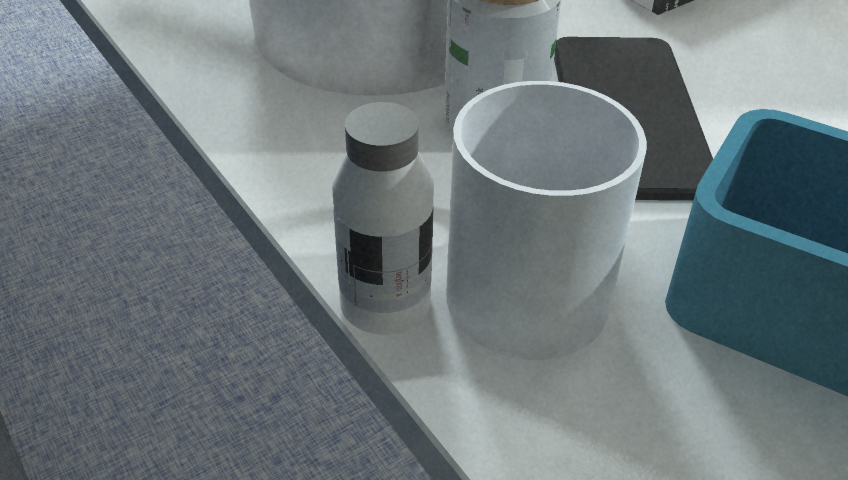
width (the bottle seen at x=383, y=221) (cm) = 4
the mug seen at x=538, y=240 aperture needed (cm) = 8
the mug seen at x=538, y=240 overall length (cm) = 12
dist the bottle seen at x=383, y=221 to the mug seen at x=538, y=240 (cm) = 6
